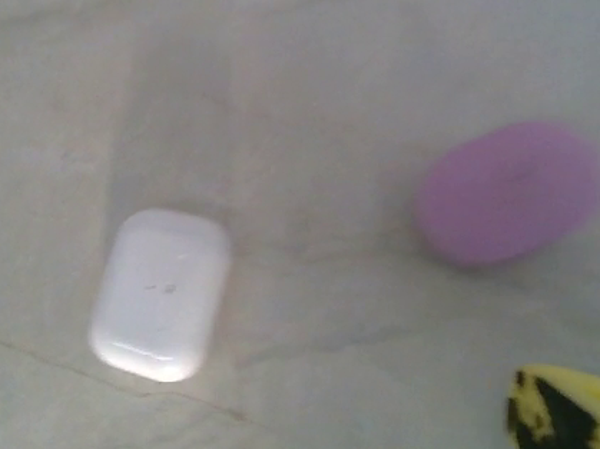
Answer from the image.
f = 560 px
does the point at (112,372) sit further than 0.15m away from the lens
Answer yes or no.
yes
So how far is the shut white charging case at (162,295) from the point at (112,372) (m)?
around 0.040m
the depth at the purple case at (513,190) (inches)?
around 7.4in
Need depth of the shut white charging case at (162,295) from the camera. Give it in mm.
around 198mm
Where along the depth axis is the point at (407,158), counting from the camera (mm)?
around 221mm
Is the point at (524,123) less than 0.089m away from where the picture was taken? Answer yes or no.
no
